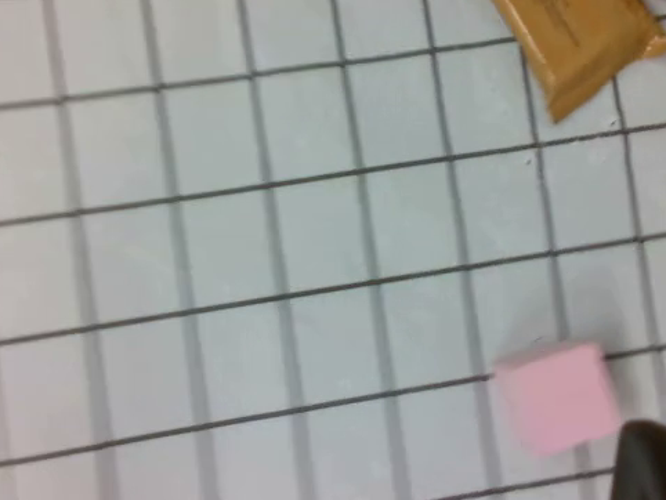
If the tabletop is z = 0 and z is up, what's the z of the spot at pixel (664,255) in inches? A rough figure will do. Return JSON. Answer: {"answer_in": 0}
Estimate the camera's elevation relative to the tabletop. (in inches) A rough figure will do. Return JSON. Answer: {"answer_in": 15}
